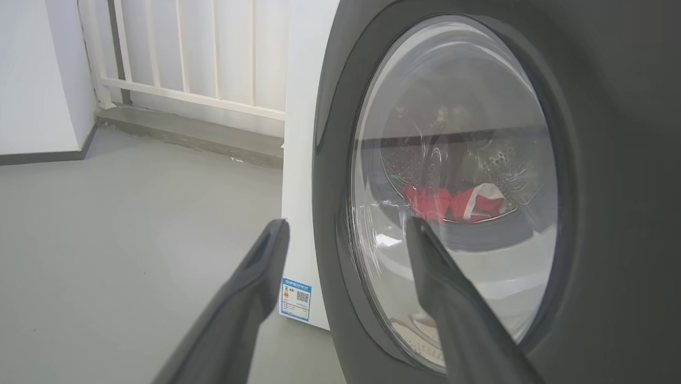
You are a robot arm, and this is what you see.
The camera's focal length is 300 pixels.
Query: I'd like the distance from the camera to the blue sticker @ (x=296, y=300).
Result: 64.1 centimeters.
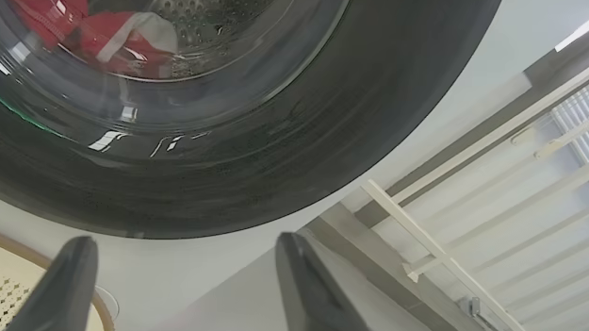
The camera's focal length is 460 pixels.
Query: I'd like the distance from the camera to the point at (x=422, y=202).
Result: 181.5 centimeters.
